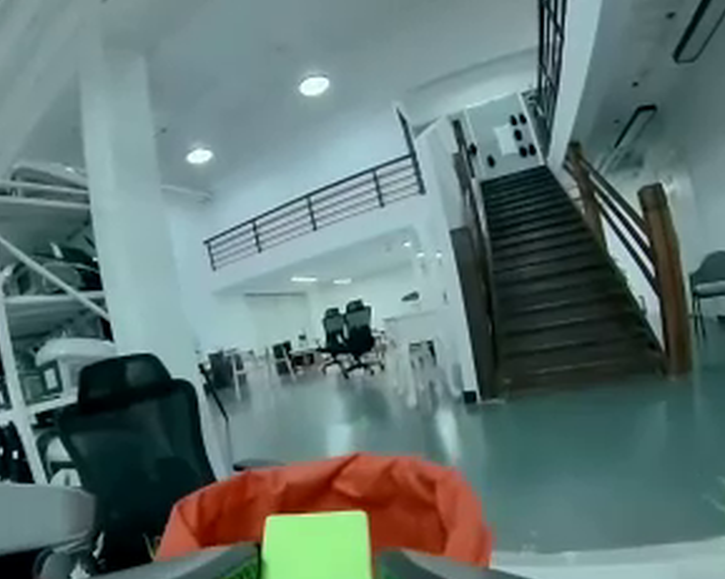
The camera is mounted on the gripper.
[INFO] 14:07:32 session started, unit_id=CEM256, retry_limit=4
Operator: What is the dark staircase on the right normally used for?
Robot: It is used for walking up and down between floors.
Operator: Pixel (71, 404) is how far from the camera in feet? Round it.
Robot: 3
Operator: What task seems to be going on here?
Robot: The gripper seems to be moving a bright green block, possibly to or from the orange-red item beside it.
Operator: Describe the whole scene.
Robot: This is a large, white-walled indoor space with a shiny floor, a dark staircase and a railed upper level. Office chairs and tables stand in the background, and there are loaded shelves on the left. In the foreground, a gripper is at the bottom edge with a bright green block and an orange-red, open-topped item near it.
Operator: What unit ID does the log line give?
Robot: The log line gives the unit ID as CEM256.
